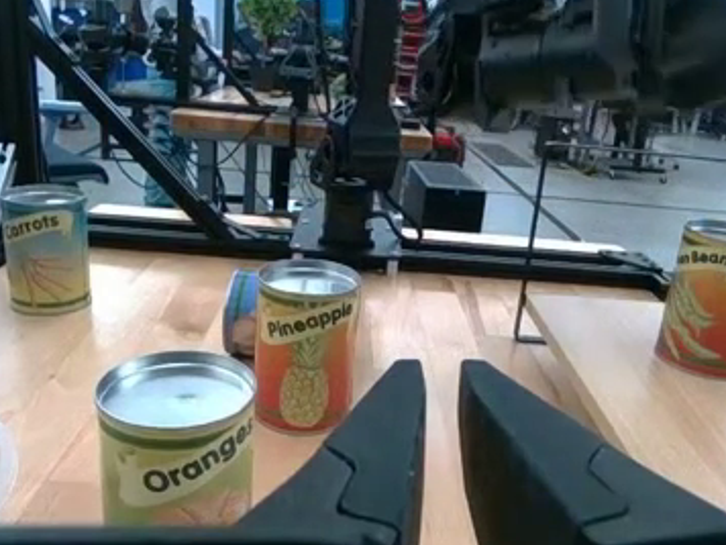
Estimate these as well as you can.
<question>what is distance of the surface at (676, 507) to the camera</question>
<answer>2.3 inches</answer>
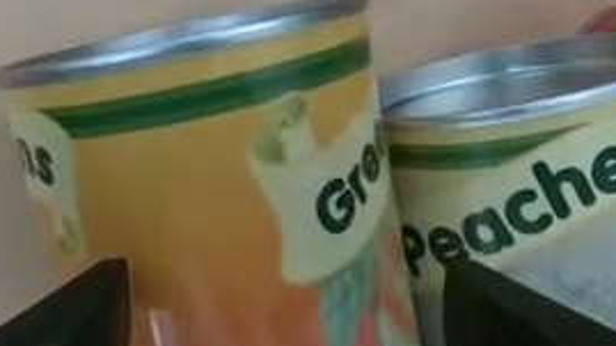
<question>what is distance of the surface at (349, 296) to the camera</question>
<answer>4.5 inches</answer>
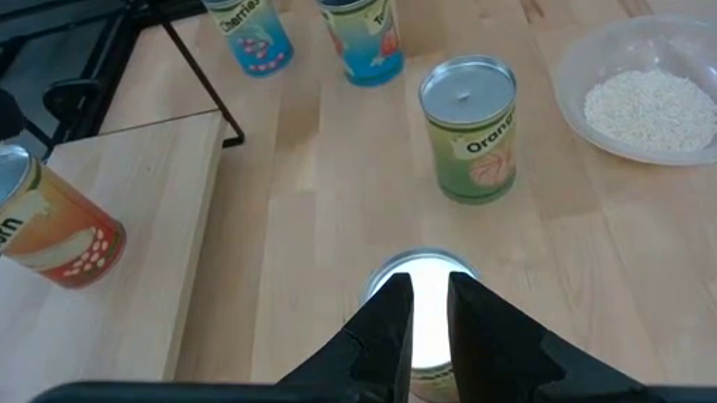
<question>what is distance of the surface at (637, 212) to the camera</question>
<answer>13.1 inches</answer>
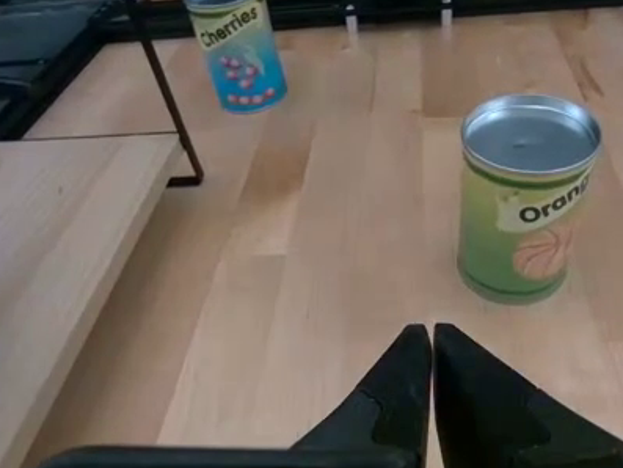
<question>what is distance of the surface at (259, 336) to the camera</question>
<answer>12.0 inches</answer>
